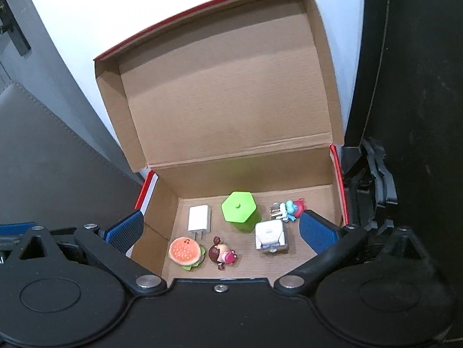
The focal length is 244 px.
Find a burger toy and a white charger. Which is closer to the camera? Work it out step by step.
Burger toy: at (184, 253), depth ≈ 36.5 cm
White charger: at (200, 218), depth ≈ 41.1 cm
Depths: 36.5 < 41.1
Closer to the camera: burger toy
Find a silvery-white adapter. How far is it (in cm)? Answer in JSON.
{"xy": [271, 235], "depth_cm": 32.0}
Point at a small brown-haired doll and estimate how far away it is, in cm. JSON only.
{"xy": [222, 255], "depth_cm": 34.5}
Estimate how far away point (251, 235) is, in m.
0.378
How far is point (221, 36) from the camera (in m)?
0.293
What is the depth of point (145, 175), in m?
0.423
